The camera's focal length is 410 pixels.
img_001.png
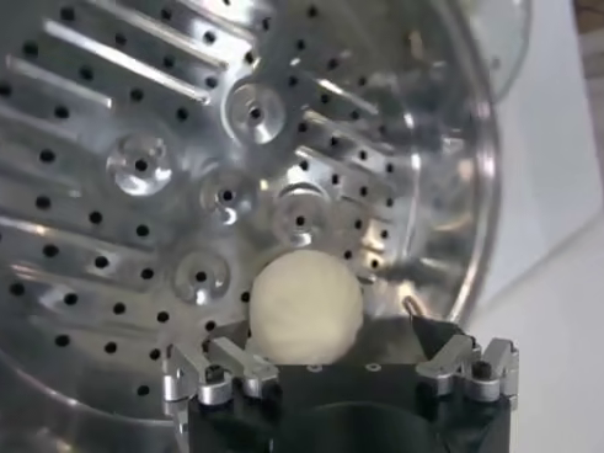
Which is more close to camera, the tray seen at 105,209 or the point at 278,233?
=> The tray seen at 105,209.
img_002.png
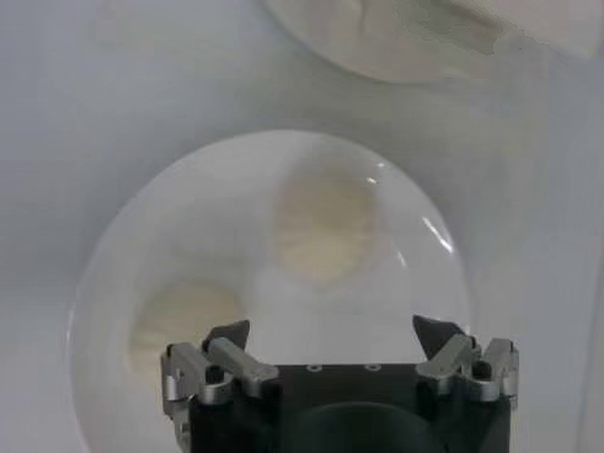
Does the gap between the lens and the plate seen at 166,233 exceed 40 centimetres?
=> Nope.
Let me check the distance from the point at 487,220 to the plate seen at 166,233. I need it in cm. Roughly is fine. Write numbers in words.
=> Twenty-nine centimetres.
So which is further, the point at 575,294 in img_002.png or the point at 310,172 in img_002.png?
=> The point at 575,294 in img_002.png.
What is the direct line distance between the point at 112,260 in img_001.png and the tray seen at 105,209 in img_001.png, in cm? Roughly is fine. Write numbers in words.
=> Three centimetres.
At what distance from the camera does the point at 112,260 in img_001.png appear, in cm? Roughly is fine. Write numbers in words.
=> Twenty-three centimetres.
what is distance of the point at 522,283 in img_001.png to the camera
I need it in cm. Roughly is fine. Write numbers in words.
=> Fifty-eight centimetres.
